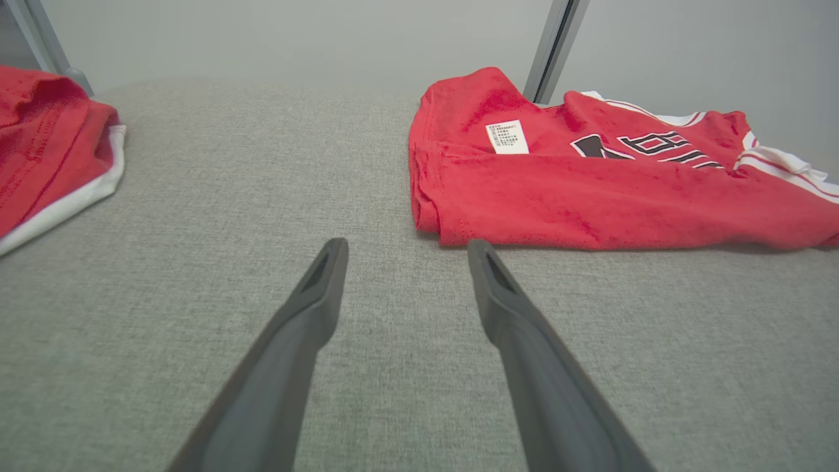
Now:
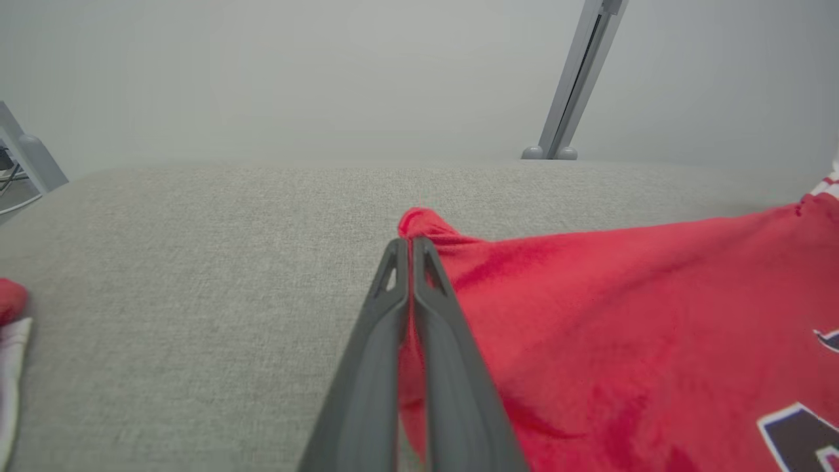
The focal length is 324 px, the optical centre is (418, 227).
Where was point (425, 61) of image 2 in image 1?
[420, 24]
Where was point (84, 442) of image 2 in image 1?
[167, 173]
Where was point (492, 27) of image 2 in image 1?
out of view
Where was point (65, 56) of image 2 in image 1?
out of view
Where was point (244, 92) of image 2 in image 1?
[264, 42]
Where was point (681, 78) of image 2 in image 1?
[643, 56]
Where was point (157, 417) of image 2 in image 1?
[212, 166]
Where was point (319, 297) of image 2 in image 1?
[316, 132]
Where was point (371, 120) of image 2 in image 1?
[371, 75]
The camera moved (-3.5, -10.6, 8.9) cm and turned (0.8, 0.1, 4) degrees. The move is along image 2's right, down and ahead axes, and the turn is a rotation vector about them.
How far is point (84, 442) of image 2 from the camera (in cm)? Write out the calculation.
In image 1: (167, 173)
Lens distortion: too large to triangulate
Depth by eye ≈ 11.8 cm
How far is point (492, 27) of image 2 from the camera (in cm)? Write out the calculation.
In image 1: out of view, so can't triangulate
Depth by eye ≈ 48.8 cm
